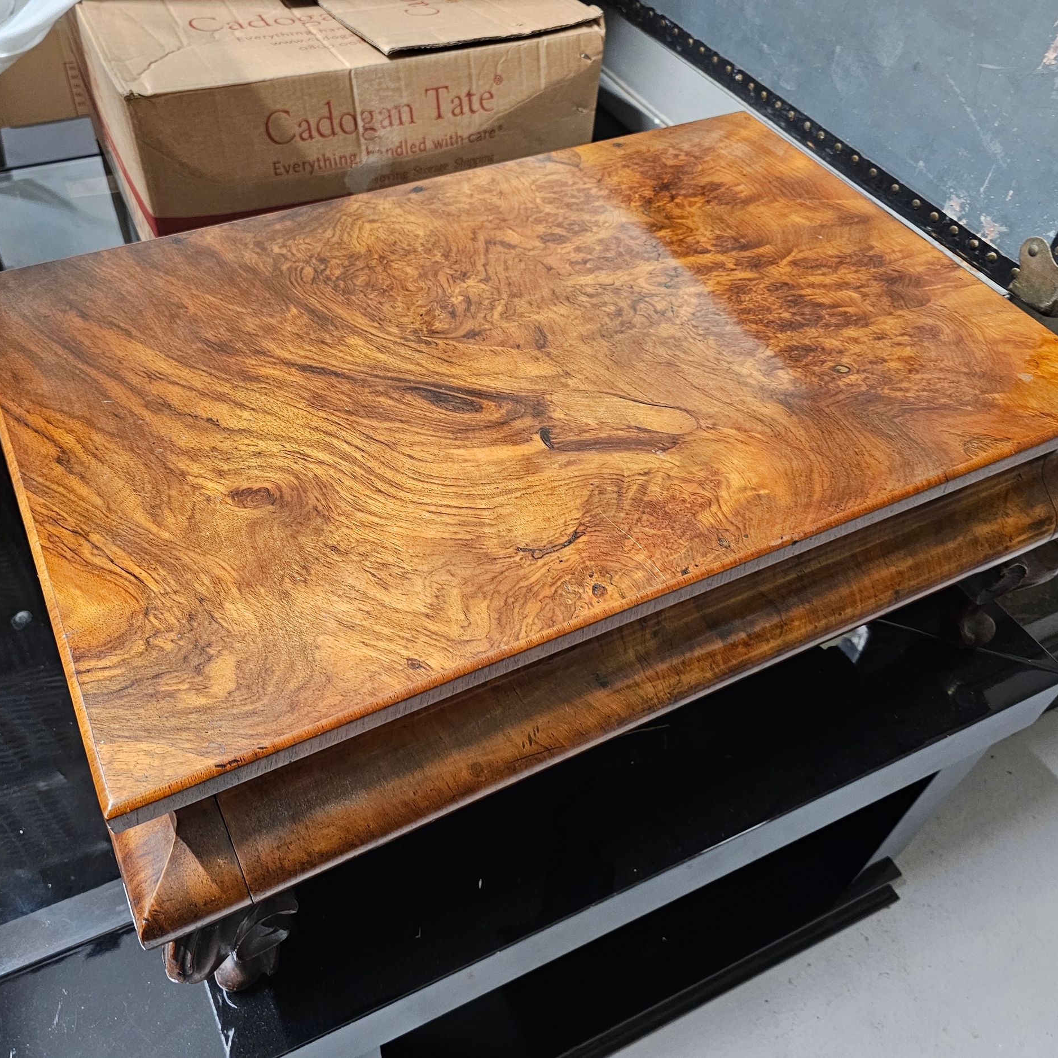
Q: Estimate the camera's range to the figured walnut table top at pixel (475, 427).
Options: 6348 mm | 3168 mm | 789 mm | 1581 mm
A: 789 mm
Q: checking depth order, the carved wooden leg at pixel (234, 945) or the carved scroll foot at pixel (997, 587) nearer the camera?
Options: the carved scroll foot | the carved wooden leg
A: the carved wooden leg
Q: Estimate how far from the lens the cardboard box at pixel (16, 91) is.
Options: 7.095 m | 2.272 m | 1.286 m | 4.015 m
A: 1.286 m
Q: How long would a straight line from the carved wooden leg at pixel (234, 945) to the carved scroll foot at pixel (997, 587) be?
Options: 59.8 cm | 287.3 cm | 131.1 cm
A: 59.8 cm
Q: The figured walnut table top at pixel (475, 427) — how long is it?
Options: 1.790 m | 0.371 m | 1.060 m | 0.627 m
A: 0.627 m
